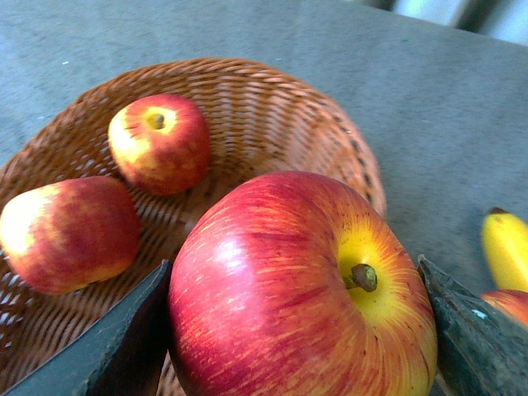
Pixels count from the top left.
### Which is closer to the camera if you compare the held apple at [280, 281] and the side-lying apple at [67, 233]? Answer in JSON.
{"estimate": "held apple"}

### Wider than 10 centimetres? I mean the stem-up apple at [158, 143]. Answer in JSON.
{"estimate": false}

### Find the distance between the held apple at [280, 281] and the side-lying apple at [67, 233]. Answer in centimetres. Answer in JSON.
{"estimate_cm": 14.7}

